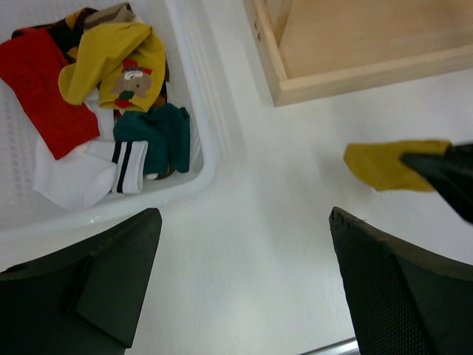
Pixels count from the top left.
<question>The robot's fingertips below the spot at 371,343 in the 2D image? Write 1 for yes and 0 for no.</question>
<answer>0</answer>
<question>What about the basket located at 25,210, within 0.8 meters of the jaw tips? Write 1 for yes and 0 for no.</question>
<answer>1</answer>
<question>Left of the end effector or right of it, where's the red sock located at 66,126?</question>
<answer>Left</answer>
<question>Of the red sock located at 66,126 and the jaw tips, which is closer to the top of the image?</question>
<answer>The red sock located at 66,126</answer>
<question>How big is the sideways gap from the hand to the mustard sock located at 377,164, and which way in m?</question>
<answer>0.139 meters to the right</answer>
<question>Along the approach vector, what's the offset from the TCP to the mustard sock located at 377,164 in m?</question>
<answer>0.121 meters</answer>
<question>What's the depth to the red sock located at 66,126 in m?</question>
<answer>0.380 meters</answer>
